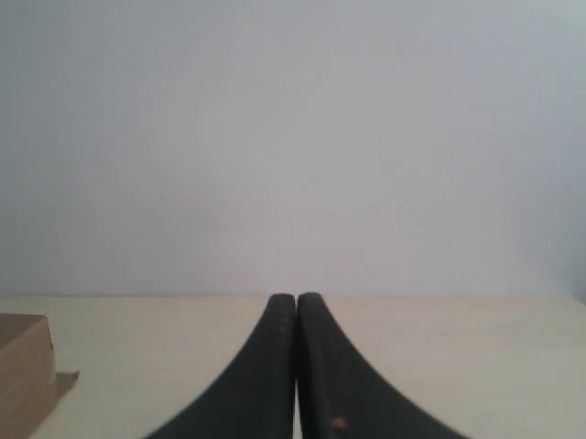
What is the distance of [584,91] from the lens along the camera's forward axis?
25.28 inches

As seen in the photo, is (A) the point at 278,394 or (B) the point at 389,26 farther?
(B) the point at 389,26

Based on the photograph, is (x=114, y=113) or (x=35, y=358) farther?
(x=114, y=113)

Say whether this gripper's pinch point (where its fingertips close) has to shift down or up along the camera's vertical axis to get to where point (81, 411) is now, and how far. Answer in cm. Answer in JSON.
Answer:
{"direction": "down", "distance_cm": 17.8}

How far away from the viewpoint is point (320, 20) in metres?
0.618

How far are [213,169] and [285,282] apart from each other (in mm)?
212

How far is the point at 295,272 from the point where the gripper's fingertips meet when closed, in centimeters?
60.3

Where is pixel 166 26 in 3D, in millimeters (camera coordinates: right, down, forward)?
(-171, -241, 620)

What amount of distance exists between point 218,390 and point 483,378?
0.530 m

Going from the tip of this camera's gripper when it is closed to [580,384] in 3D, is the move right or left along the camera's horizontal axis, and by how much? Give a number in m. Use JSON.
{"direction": "right", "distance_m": 0.320}

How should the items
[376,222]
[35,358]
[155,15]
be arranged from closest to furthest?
[35,358] → [155,15] → [376,222]

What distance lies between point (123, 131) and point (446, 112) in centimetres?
46.8

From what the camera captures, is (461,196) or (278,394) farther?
(461,196)

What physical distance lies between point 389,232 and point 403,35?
0.287 metres

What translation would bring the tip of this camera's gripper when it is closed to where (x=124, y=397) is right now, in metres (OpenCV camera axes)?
(-0.179, 0.173, 0.363)

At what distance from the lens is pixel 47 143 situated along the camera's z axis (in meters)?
0.665

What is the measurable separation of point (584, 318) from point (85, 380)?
67.3 cm

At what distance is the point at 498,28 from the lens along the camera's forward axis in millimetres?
621

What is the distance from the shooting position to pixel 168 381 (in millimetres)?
510

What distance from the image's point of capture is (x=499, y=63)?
63.3 centimetres

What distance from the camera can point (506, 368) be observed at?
0.537 meters

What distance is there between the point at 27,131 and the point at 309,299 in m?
0.683

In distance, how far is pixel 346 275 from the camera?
0.719 meters

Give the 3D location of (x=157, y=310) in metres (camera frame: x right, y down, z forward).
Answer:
(-0.201, 0.162, 0.681)

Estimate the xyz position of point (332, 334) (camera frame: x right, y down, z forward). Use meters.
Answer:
(0.009, 0.027, 0.094)

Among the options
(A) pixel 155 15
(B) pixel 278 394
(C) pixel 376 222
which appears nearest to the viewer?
(B) pixel 278 394

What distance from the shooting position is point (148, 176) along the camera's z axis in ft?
2.226
